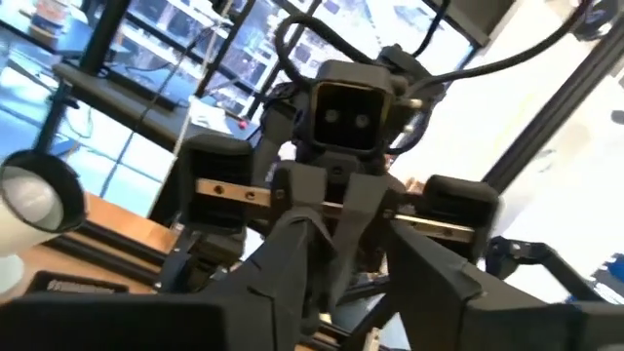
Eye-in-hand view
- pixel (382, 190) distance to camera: 16.8 cm
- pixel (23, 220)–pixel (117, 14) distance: 71.9 cm
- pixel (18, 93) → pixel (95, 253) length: 252.1 cm
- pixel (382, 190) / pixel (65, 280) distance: 47.0 cm
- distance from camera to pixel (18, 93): 220.8 cm
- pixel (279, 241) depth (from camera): 8.5 cm
